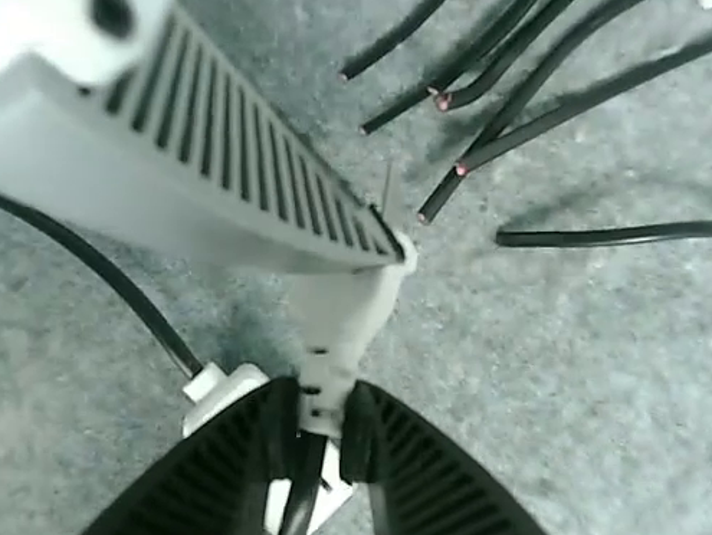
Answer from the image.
The spot at pixel (9, 358) — depth? Roughly 7.7 in
The carpet at (642, 407) — depth? Roughly 8.4 in
The spot at pixel (406, 232) — depth? Roughly 8.3 in
